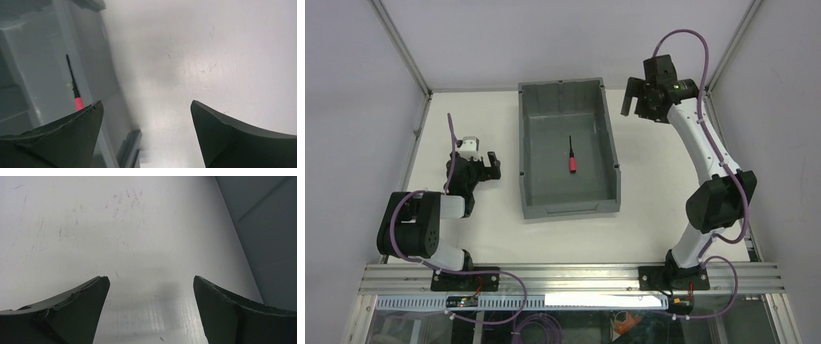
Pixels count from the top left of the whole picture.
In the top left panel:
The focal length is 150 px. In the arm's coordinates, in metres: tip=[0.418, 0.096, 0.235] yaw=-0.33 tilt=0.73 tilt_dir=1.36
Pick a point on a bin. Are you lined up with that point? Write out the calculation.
Bin: pixel (42, 66)
Going straight down, the gripper lands at: (158, 78)
Error right in the picture ≈ -0.292 m
Error up in the picture ≈ 0.030 m
Picture right, in the arm's axes = (cos(yaw), sin(yaw)) = (cos(-0.33), sin(-0.33)) = (0.946, -0.324)
Picture up, in the arm's axes = (-sin(yaw), cos(yaw)) = (0.324, 0.946)
Move = error right * picture right + error up * picture up = -0.292 * (0.946, -0.324) + 0.030 * (0.324, 0.946) = (-0.267, 0.123) m
New position = tip + move = (0.418, 0.096) + (-0.267, 0.123) = (0.151, 0.219) m
Length of the move = sqrt((-0.267)^2 + 0.123^2) = 0.294 m
Lined up (within 0.02 m)? 0.294 >= 0.02, so no
